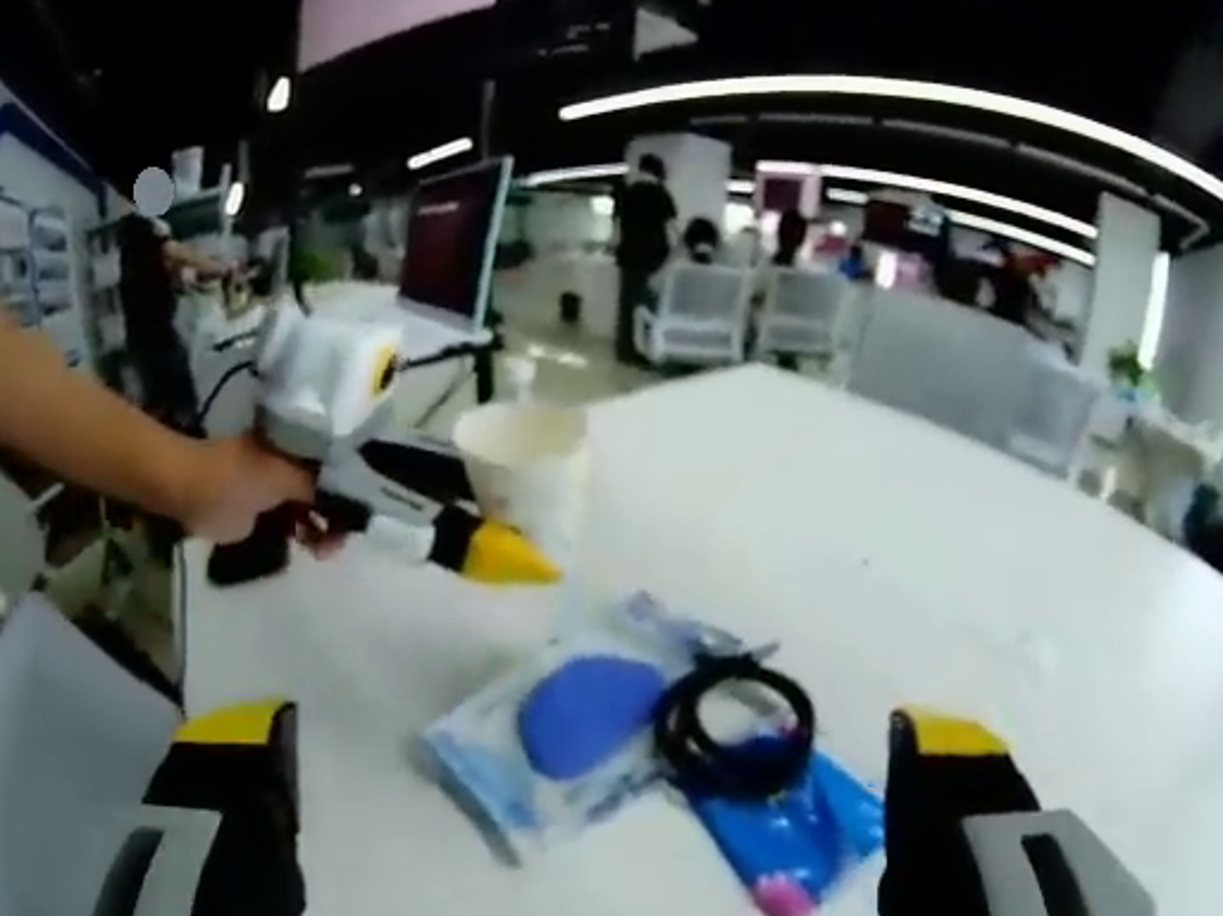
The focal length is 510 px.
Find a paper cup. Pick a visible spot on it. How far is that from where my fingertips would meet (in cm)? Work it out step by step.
Where the fingertips would meet: pixel (627, 696), depth ~ 12.8 cm
Paper cup: pixel (532, 499), depth ~ 23.8 cm
Ahead = object depth - fingertip depth = 23.8 - 12.8 = 11.0 cm
Right of the fingertips ~ -3.6 cm
Down from the fingertips ~ -5.1 cm
Total distance = sqrt(ahead**2 + right**2 + down**2) = sqrt(11.0**2 + (-3.6)**2 + (-5.1)**2) = 12.6 cm
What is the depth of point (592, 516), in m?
0.532
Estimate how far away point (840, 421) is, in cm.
81.0
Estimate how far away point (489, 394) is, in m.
0.850
